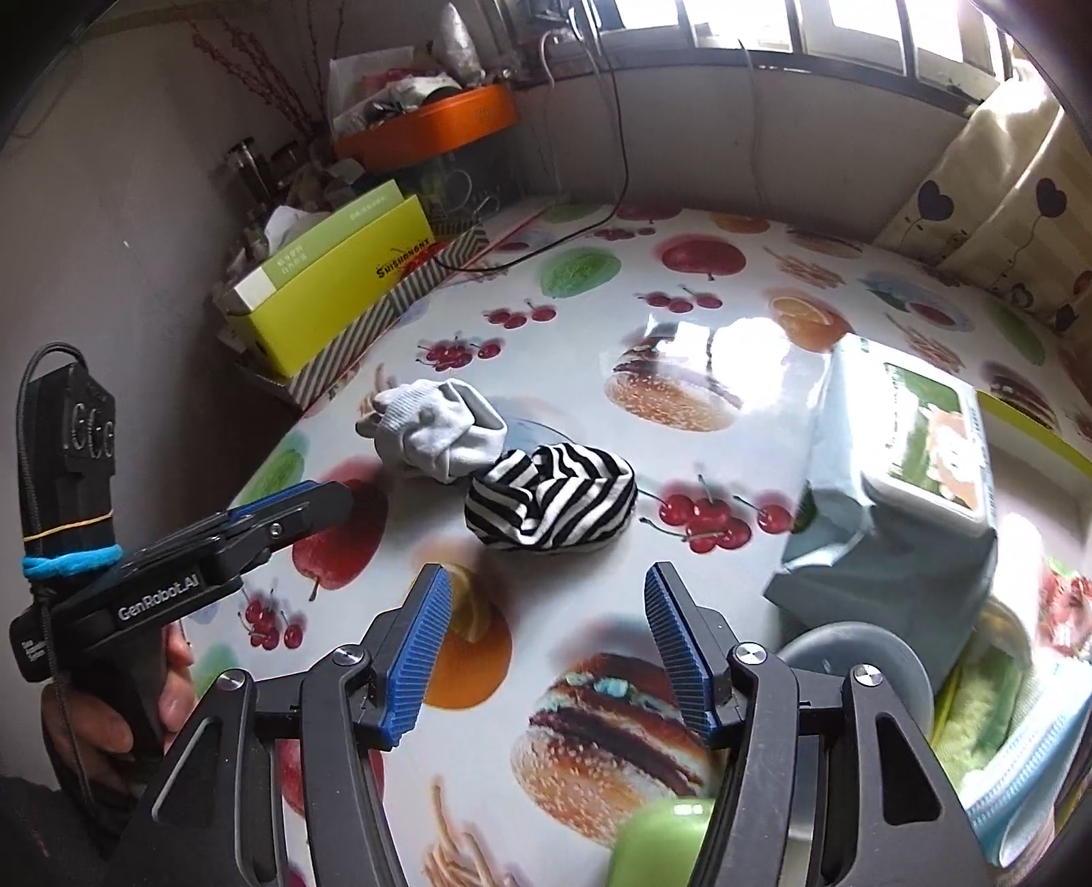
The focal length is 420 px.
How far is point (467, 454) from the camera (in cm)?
23.6
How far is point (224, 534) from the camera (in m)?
0.12
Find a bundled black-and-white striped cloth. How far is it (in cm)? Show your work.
Position in the image: (570, 497)
Edges: (467, 497), (635, 497)
Size in the image = 635 - 467 = 168 px
Physical size ≈ 8.2 cm
Depth = focal length * physical size / size in the image = 420 * 8.2 / 168 = 20.5 cm
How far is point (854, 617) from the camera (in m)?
0.12
